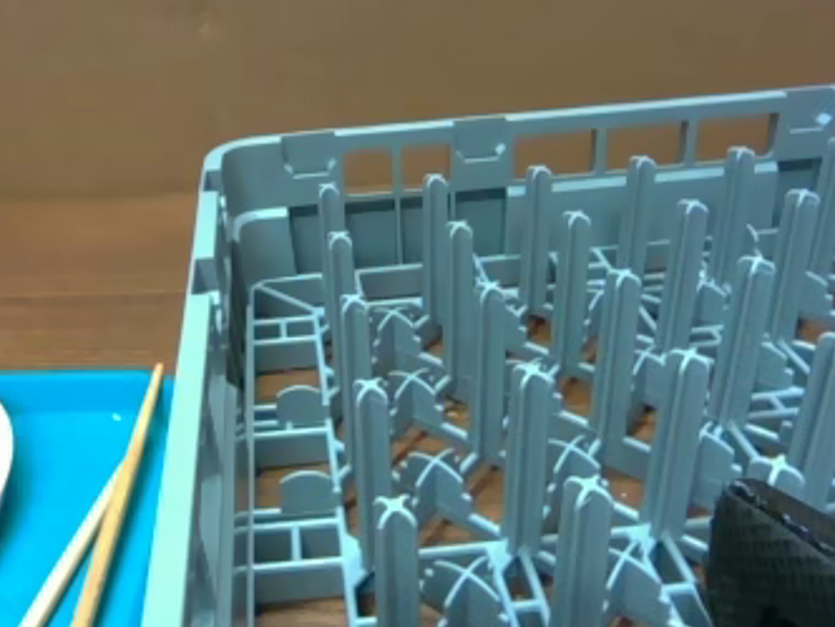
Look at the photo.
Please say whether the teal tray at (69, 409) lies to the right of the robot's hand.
No.

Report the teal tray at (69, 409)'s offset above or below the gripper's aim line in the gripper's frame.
Shift 181 millimeters down.

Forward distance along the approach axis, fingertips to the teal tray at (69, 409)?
I'd say 256 millimeters.

